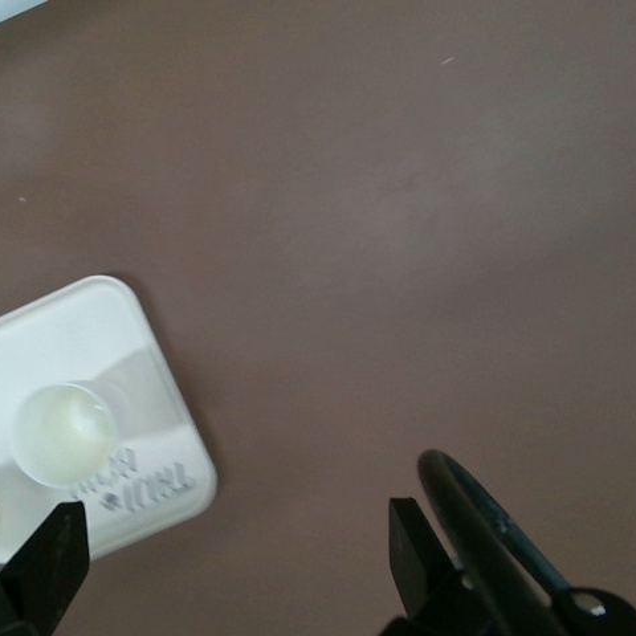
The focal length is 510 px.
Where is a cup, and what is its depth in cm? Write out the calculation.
Location: (69, 424)
Opposite edges: (40, 482), (91, 380)
Apparent size = sqrt((91 - 40)^2 + (482 - 380)^2) = 114 px
Physical size ≈ 9.1 cm
Depth = focal length * physical size / apparent size = 510 * 9.1 / 114 = 40.7 cm
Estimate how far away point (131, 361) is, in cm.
44.3
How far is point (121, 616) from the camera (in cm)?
45.2
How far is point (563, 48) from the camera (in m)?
0.43
